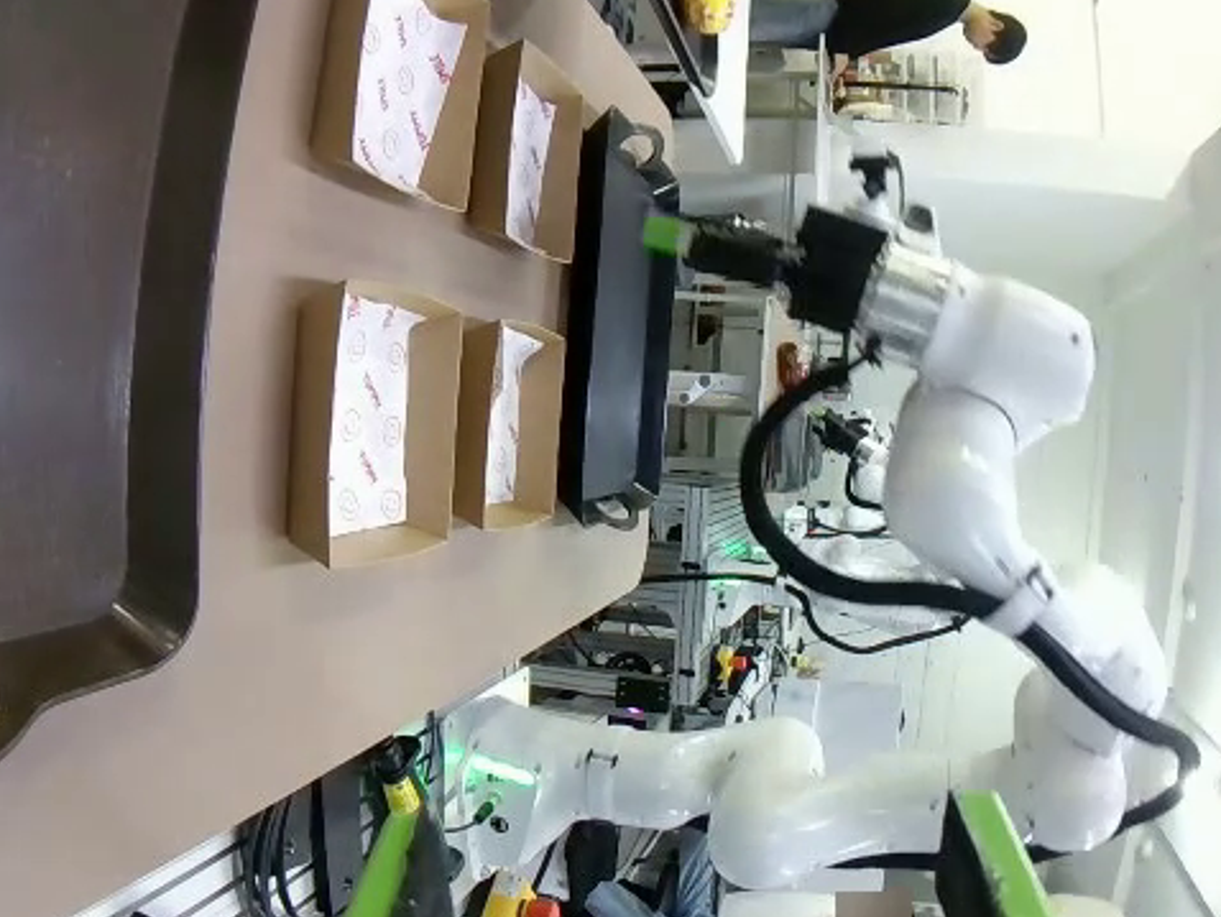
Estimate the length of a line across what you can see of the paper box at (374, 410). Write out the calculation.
Actual size ~ 15.7 cm
Edge pixels: (365, 563), (383, 285)
Size in the image = sqrt((383 - 365)**2 + (563 - 285)**2) = 279 px
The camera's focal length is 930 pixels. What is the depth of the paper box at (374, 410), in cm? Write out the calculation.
Depth = focal length * actual size / size in the image = 930 * 15.7 / 279 = 52.3 cm
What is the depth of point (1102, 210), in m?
4.373
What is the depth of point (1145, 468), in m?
4.485
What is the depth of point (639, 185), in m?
0.962
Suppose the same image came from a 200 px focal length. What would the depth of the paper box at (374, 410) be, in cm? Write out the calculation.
Depth = focal length * actual size / size in the image = 200 * 15.7 / 279 = 11.3 cm
